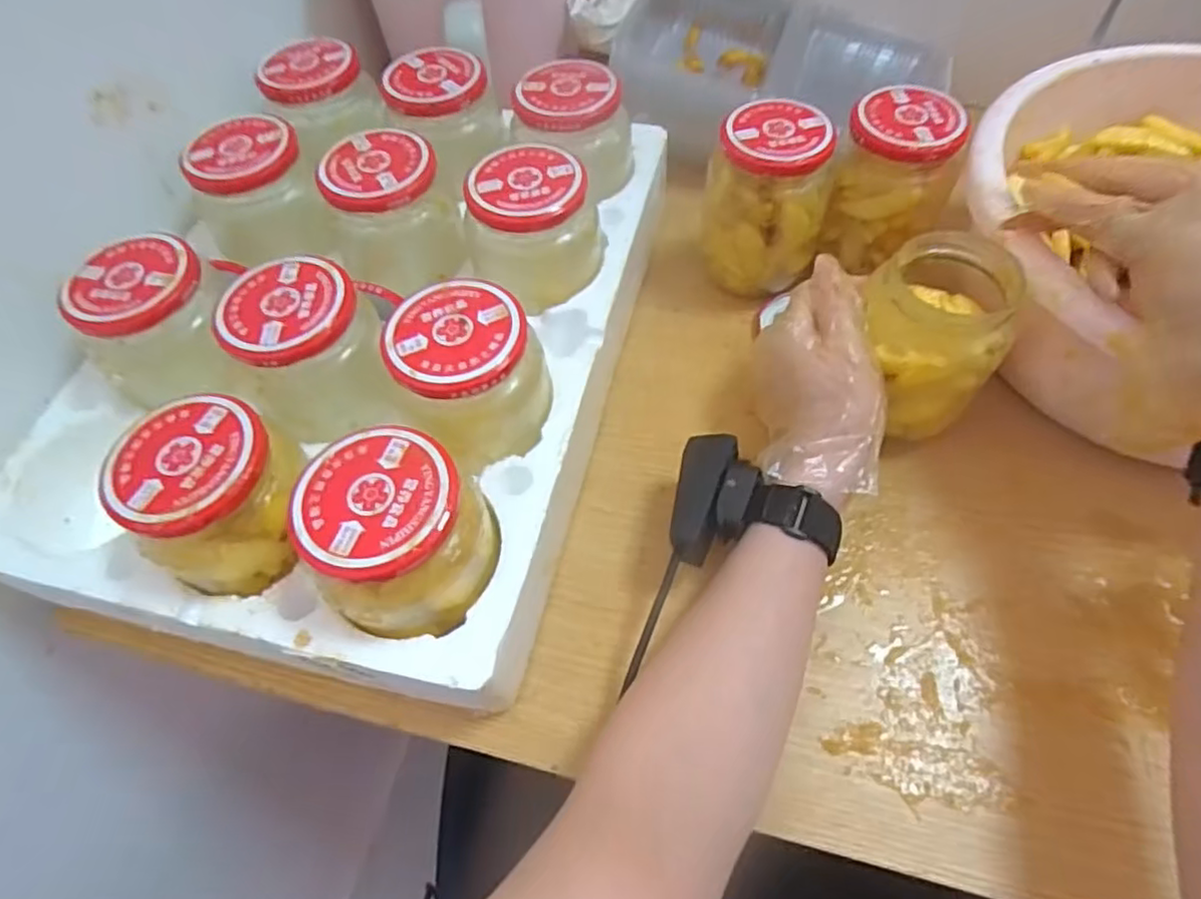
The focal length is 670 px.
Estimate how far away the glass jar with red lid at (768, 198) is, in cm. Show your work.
Endpoints: (782, 98), (749, 297)
Physical size ≈ 13.8 cm
Apparent size = √((782 - 749)² + (297 - 98)²) = 202 px
Depth = focal length · physical size / apparent size = 670 · 13.8 / 202 = 45.8 cm
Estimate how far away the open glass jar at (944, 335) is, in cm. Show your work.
Endpoints: (931, 231), (931, 436)
Physical size ≈ 11.9 cm
Apparent size = 436 - 231 = 205 px
Depth = focal length · physical size / apparent size = 670 · 11.9 / 205 = 38.9 cm
